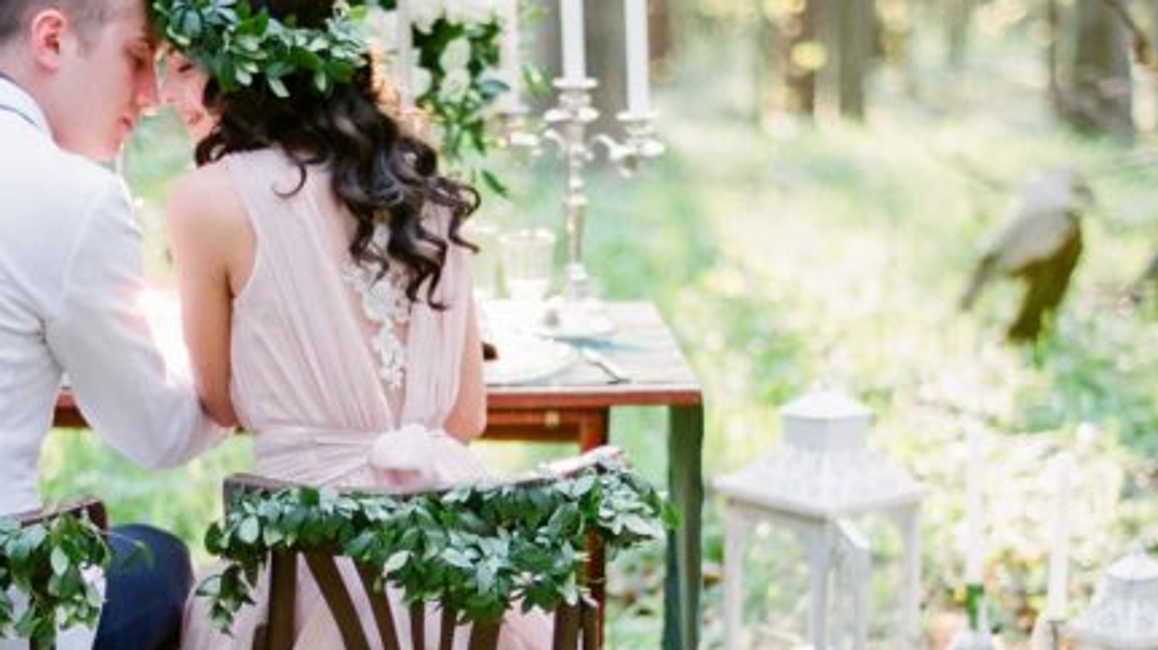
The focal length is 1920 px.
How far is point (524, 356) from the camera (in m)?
3.796
